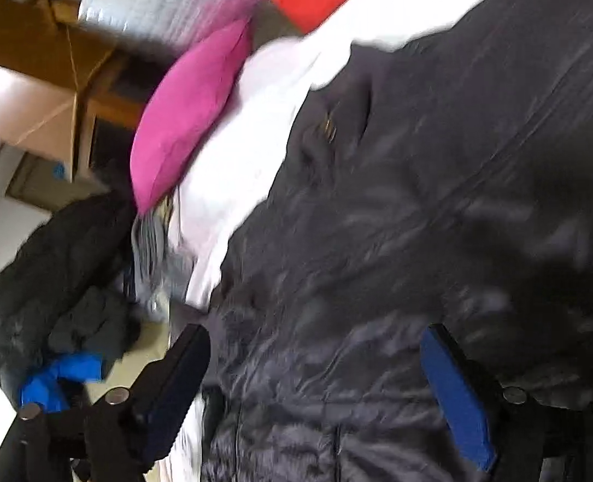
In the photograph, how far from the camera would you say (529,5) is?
0.117 meters

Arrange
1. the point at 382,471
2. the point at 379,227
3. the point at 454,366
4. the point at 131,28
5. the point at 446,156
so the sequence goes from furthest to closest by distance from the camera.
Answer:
1. the point at 131,28
2. the point at 379,227
3. the point at 446,156
4. the point at 382,471
5. the point at 454,366

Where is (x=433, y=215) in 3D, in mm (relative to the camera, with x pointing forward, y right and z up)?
(163, 70, 13)

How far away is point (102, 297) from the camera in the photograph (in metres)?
0.681

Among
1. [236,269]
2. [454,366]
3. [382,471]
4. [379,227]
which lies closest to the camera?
[454,366]

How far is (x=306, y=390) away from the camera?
204mm

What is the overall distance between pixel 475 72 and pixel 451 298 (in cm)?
12.6

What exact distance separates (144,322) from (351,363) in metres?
0.709

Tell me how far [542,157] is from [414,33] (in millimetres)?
212

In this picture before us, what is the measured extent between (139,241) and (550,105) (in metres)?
0.797

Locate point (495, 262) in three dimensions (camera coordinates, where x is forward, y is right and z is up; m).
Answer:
(0.125, 0.085, -0.009)

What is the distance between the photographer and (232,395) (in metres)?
0.296

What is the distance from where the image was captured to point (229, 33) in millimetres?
600

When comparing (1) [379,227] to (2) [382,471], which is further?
(1) [379,227]

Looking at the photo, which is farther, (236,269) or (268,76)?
(268,76)

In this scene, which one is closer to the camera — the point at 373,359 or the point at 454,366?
the point at 454,366

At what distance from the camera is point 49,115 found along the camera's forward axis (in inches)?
29.71

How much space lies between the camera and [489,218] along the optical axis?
0.133 meters

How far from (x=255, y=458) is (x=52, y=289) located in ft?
2.170

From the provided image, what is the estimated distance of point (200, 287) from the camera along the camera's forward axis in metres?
0.616

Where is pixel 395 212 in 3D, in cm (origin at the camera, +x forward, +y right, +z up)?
(18.8, 5.7, 1.6)

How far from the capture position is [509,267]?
0.119 meters

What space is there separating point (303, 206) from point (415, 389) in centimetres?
18.2
